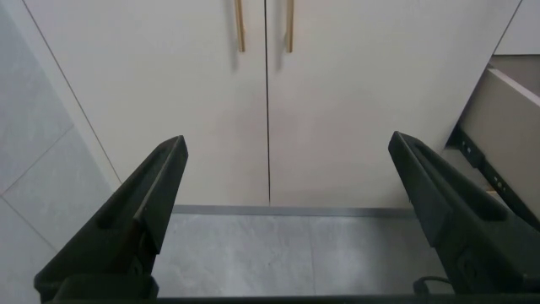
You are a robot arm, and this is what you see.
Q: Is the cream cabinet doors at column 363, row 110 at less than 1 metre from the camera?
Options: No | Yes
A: Yes
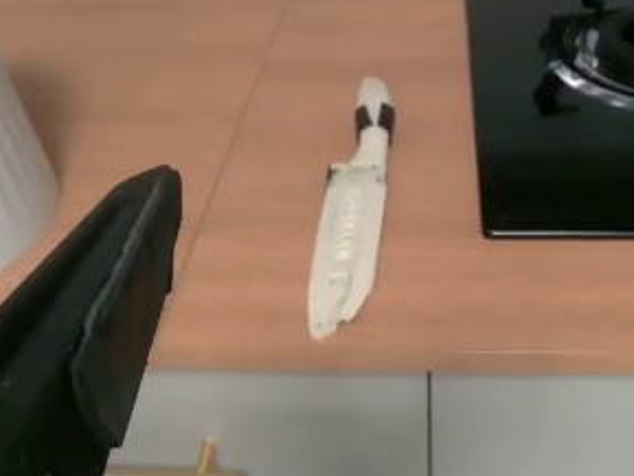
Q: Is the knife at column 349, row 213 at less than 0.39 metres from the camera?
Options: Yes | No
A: No
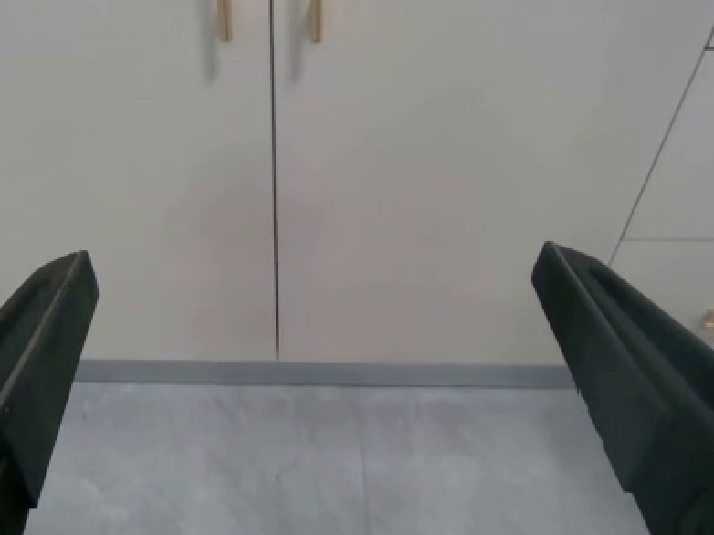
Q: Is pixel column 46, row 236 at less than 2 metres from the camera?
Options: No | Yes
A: Yes
